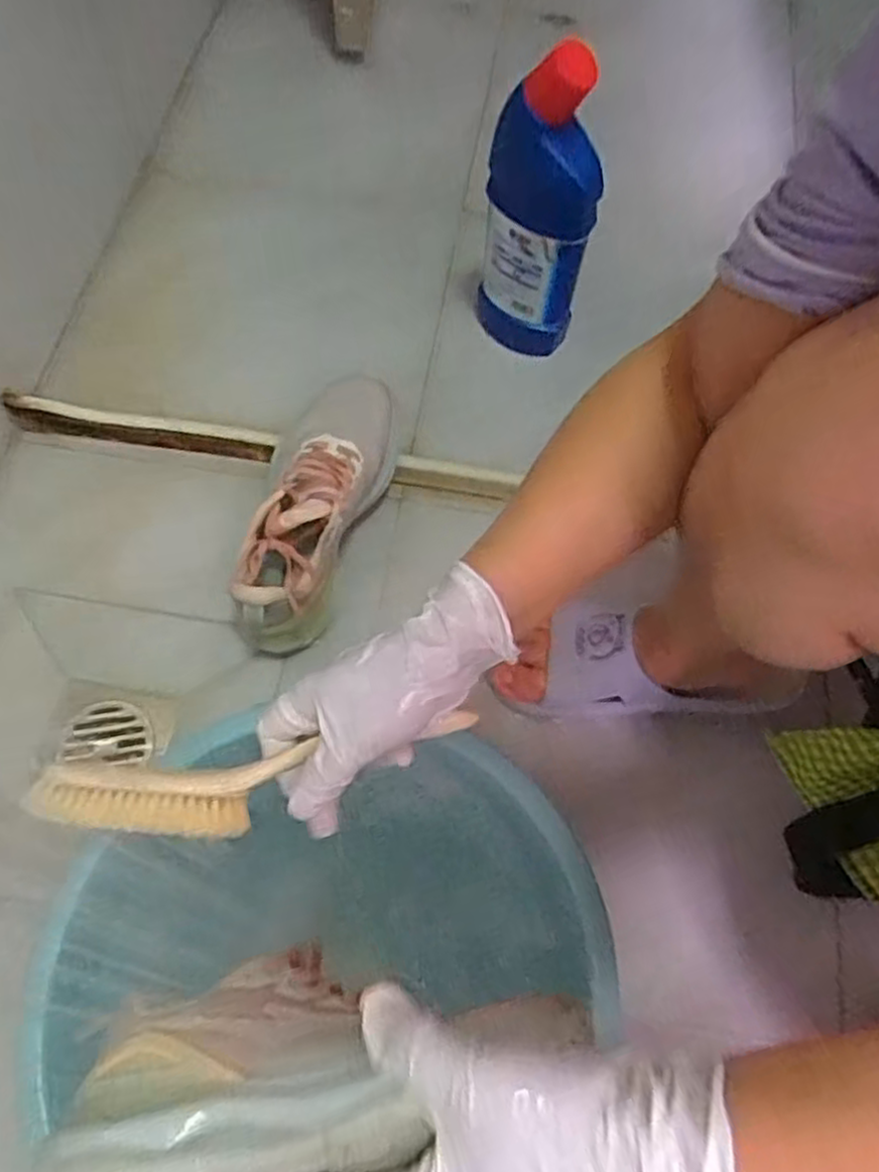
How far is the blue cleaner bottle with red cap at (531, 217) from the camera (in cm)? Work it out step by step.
Endpoints: (560, 41), (525, 356)
True size ≈ 29.1 cm
Apparent size = √((560 - 525)² + (356 - 41)²) = 317 px
Focal length ≈ 760 px
Distance = focal length × true size / apparent size = 760 × 29.1 / 317 = 69.8 cm
